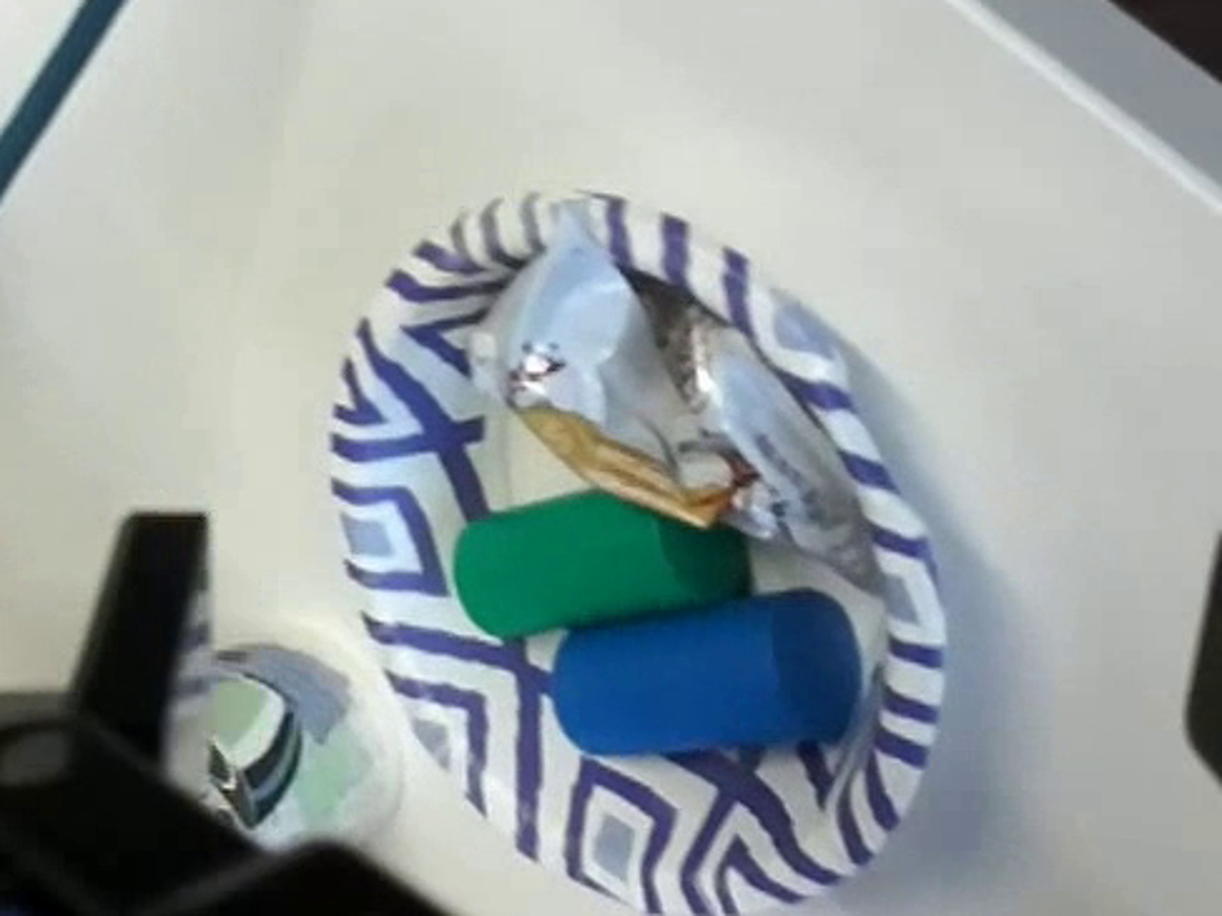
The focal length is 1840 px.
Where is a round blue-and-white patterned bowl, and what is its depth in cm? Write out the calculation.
Location: (691, 831)
Opposite edges: (478, 208), (789, 902)
Span in the image = √((789 - 478)² + (902 - 208)²) = 760 px
True span ≈ 14.9 cm
Distance from the camera = focal length × true span / span in the image = 1840 × 14.9 / 760 = 36.1 cm
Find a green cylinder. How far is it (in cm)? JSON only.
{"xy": [578, 560], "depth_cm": 38.7}
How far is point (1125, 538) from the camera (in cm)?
32.9
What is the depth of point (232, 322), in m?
0.49
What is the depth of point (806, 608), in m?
0.36
